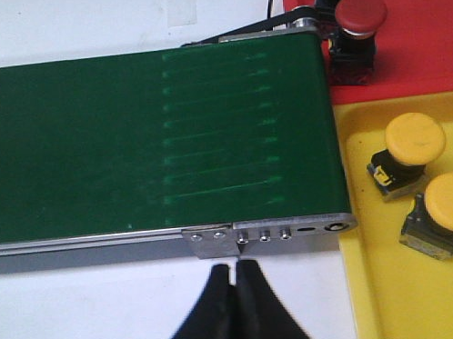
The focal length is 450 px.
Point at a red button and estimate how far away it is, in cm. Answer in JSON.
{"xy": [362, 12], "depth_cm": 33.4}
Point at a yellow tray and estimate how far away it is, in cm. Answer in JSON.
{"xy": [440, 324], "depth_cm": 31.3}
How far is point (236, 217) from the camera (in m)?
0.290
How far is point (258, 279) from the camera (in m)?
0.101
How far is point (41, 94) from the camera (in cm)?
34.5
